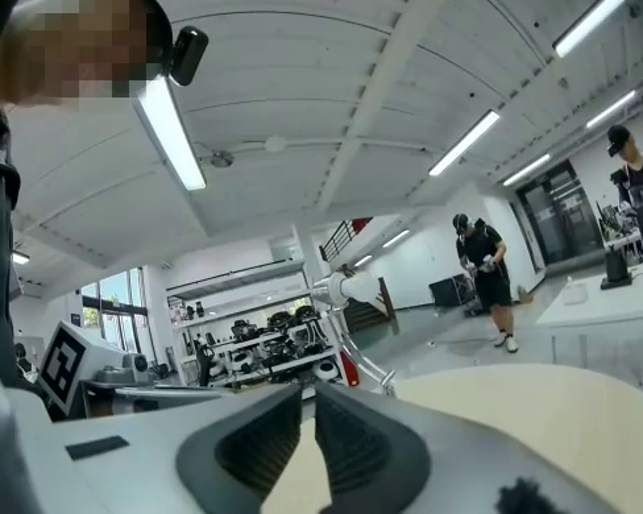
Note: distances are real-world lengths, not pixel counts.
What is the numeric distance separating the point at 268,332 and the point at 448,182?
4520mm

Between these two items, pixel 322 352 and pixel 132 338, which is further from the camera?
pixel 132 338

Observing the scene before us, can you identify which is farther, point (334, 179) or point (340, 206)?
point (340, 206)

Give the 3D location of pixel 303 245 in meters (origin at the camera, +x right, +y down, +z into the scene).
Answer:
(-0.288, -0.186, 3.243)

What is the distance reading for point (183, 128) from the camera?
112.5 cm

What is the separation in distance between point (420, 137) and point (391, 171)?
78.5 centimetres

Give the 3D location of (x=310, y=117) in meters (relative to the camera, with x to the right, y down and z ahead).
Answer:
(-0.101, -1.423, 1.858)

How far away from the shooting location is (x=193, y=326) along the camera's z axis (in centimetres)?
225.4

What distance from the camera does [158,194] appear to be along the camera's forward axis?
6.444 feet

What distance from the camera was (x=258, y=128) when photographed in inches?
70.33

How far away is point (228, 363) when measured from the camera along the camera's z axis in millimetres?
2217

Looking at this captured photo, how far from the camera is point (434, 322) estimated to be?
11.861 feet

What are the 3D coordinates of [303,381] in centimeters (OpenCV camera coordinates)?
(-22.9, 165.3, 231.3)

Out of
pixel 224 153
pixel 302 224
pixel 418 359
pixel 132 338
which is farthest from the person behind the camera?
pixel 132 338

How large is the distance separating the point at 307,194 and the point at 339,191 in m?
0.577

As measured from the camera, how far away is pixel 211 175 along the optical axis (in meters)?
2.109

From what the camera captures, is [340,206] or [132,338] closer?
[340,206]

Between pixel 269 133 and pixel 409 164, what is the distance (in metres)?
2.304

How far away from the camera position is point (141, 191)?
1.784 metres

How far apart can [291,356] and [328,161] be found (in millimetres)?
2630

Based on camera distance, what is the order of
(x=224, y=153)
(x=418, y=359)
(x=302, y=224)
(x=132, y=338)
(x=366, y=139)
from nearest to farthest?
1. (x=224, y=153)
2. (x=366, y=139)
3. (x=418, y=359)
4. (x=302, y=224)
5. (x=132, y=338)

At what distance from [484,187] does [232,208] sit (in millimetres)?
5174

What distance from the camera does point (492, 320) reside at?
2894mm
